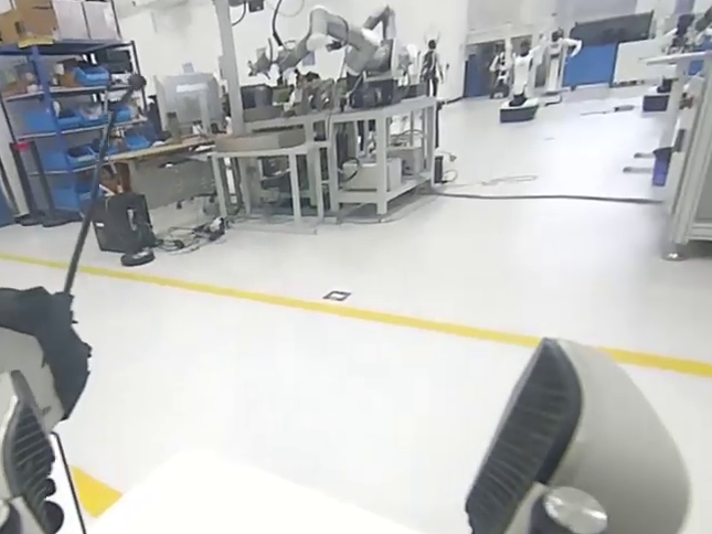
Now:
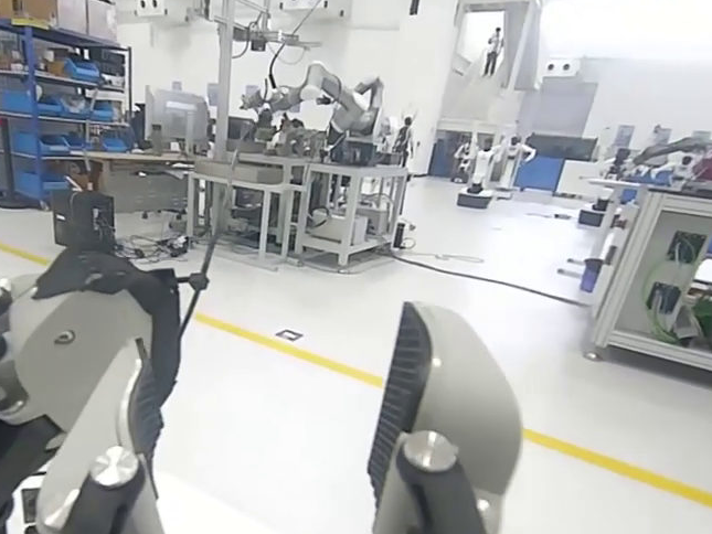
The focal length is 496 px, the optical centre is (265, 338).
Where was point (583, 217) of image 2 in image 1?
[648, 104]
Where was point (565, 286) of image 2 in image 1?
[635, 184]
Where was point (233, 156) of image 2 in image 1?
[251, 126]
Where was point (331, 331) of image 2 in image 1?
[379, 283]
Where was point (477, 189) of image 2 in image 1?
[520, 100]
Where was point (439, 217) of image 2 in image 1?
[482, 140]
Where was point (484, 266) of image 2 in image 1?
[538, 182]
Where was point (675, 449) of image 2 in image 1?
out of view
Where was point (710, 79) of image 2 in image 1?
out of view
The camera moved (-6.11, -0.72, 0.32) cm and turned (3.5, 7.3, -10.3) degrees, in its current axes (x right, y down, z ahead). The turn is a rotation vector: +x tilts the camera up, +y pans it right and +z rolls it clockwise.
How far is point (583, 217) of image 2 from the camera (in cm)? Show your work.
Same point in image 1: (648, 104)
Lens distortion: small
Corrected for the turn = (648, 104) rotated by (-3.5, -7.3, 10.3) degrees = (578, 217)
Shift in x = 578 - 583 = -5 px, too small to triangulate
Estimated depth ≈ 605.7 cm
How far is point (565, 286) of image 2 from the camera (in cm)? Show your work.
Same point in image 1: (635, 184)
Lens distortion: small
Corrected for the turn = (635, 184) rotated by (-3.5, -7.3, 10.3) degrees = (558, 284)
Shift in x = 558 - 565 = -7 px, too small to triangulate
Estimated depth ≈ 415.5 cm
